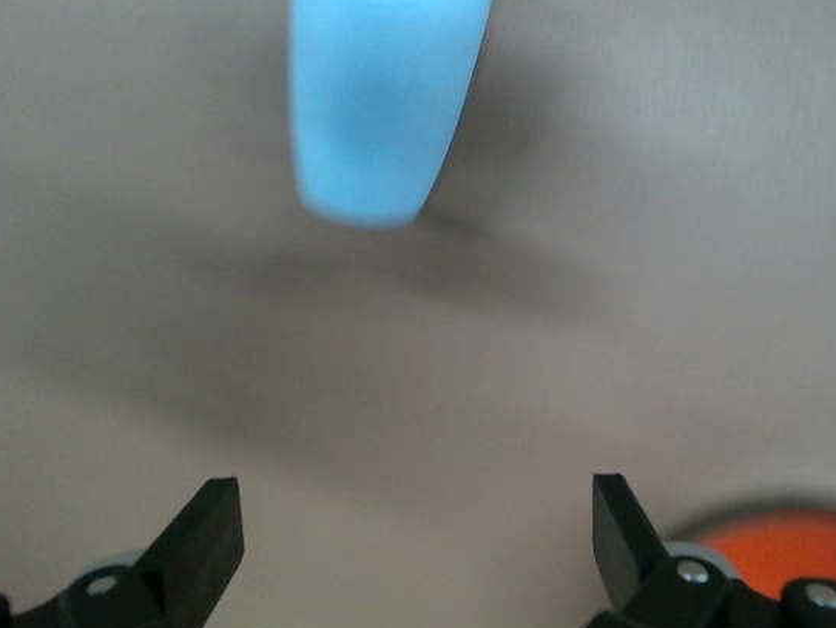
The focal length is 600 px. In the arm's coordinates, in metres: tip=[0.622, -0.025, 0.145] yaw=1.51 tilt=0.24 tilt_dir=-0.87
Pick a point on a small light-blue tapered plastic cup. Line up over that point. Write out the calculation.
Small light-blue tapered plastic cup: at (389, 3)
Where the gripper would land: (482, 307)
Gap right in the picture ≈ -0.023 m
Gap up in the picture ≈ 0.134 m
Picture right, in the arm's axes = (cos(yaw), sin(yaw)) = (cos(1.51), sin(1.51)) = (0.061, 0.998)
Picture up, in the arm's axes = (-sin(yaw), cos(yaw)) = (-0.998, 0.061)
Move = gap right * picture right + gap up * picture up = -0.023 * (0.061, 0.998) + 0.134 * (-0.998, 0.061) = (-0.135, -0.015) m
Target = tip + move = (0.622, -0.025) + (-0.135, -0.015) = (0.487, -0.040) m
Length of the move = sqrt((-0.135)^2 + (-0.015)^2) = 0.136 m
Lined up before moving (within 0.02 m)? 0.136 >= 0.02, so no
